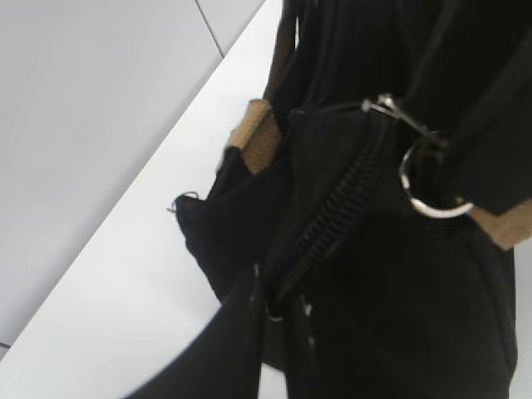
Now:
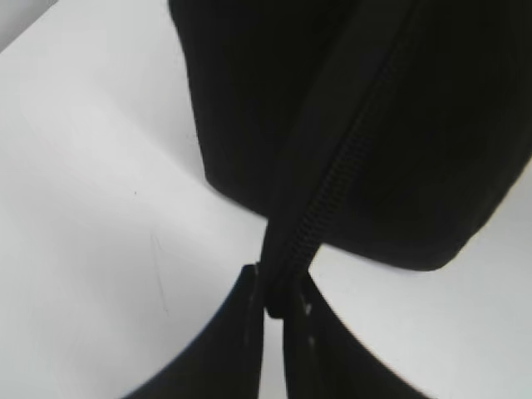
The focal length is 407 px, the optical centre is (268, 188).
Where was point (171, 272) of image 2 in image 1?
out of view
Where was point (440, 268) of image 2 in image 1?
out of view
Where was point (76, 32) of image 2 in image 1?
[118, 249]
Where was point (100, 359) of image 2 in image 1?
out of view
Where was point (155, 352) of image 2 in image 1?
out of view
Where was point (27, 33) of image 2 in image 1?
[79, 261]
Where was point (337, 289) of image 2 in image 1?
out of view
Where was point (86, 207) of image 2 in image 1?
out of view
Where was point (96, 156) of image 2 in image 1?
[147, 360]
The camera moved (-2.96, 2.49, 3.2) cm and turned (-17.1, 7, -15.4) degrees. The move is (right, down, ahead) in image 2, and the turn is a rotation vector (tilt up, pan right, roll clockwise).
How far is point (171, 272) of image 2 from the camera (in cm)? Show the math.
In image 1: out of view, so can't triangulate
Depth ≈ 26.1 cm
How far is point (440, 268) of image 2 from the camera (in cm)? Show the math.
In image 1: out of view, so can't triangulate
Depth ≈ 24.5 cm
